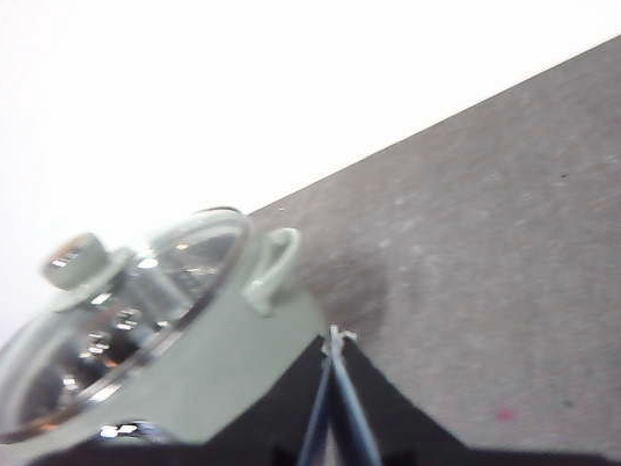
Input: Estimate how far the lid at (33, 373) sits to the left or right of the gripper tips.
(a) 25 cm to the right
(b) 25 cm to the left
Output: b
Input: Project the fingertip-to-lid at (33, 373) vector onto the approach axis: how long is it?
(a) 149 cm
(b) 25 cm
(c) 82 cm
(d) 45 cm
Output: b
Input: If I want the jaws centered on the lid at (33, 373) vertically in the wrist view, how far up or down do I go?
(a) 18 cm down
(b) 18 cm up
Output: a
